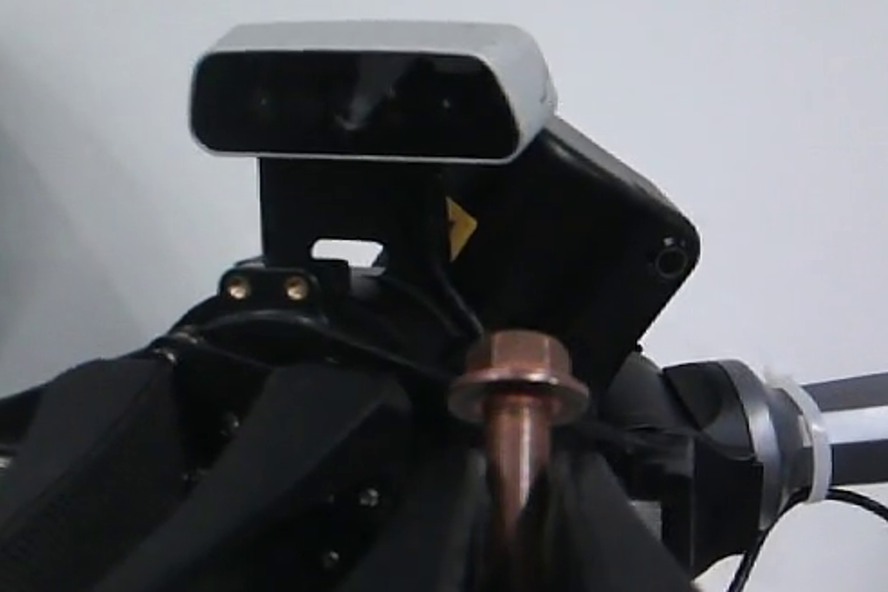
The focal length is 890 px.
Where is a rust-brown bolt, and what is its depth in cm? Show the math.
Pixel: (518, 388)
Opposite edges: (452, 388), (549, 447)
Apparent size = sqrt((549 - 452)**2 + (447 - 388)**2) = 114 px
Physical size ~ 1.4 cm
Distance from the camera = focal length * physical size / apparent size = 890 * 1.4 / 114 = 10.9 cm
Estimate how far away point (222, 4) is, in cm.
60.2
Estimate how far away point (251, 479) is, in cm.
12.7
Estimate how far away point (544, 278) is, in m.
0.22
